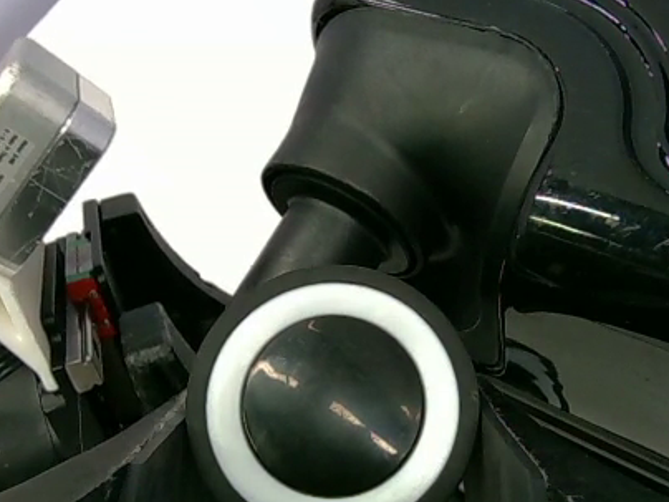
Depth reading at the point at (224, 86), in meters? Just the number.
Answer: 0.494
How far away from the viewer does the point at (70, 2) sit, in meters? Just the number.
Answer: 0.610
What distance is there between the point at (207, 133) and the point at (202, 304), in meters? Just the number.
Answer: 0.274
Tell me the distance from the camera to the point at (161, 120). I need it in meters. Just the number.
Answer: 0.495
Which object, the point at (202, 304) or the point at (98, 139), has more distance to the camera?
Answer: point at (202, 304)
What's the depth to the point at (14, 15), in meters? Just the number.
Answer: 0.597
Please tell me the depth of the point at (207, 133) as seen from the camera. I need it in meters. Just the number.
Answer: 0.474
